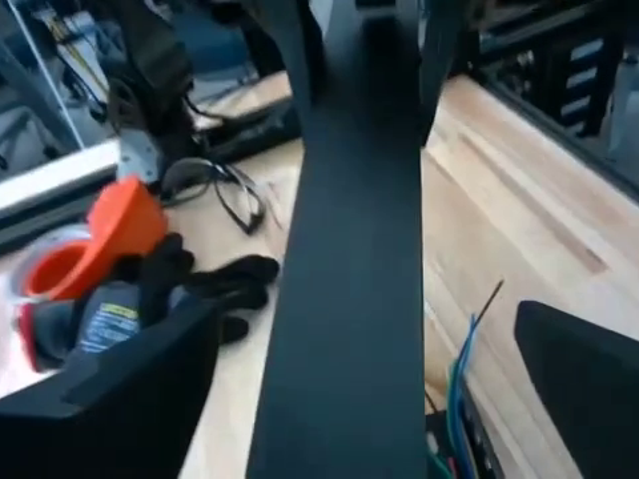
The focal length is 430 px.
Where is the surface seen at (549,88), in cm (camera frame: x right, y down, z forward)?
(29.7, -19.5, 54.6)

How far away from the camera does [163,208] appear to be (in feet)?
1.660

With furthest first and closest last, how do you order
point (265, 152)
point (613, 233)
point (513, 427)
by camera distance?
point (265, 152)
point (613, 233)
point (513, 427)

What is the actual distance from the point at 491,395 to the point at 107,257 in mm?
328

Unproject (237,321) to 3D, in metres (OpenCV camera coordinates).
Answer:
(-0.068, 0.068, 0.359)

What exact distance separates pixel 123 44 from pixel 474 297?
384 mm

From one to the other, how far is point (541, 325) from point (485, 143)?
15.83 inches

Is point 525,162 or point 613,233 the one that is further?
point 525,162

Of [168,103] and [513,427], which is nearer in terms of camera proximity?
[513,427]

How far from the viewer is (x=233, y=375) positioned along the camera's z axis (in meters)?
0.339

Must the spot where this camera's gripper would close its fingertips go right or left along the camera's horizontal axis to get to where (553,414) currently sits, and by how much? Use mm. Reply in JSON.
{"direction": "right", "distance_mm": 37}

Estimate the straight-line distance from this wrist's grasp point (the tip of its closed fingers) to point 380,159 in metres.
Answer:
0.096

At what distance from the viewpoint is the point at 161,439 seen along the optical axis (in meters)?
0.077

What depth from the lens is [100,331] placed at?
351 millimetres

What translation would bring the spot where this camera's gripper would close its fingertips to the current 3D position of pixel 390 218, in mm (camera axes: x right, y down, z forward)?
(14, -28, 57)

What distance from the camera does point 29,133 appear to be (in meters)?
2.461

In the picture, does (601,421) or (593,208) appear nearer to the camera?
(601,421)

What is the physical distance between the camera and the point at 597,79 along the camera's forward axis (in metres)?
0.558

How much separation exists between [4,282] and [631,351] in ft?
1.916

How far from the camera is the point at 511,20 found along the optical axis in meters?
0.535

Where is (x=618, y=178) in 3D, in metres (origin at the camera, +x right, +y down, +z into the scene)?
(0.268, -0.054, 0.375)

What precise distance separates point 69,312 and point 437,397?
0.298 meters

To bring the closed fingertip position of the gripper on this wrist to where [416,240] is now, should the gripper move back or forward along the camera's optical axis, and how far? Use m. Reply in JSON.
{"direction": "forward", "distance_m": 0.050}

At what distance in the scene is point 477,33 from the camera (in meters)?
0.516

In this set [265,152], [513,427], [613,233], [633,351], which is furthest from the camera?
[265,152]

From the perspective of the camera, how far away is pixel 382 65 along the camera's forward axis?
217mm

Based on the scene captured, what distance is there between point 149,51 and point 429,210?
31.0 cm
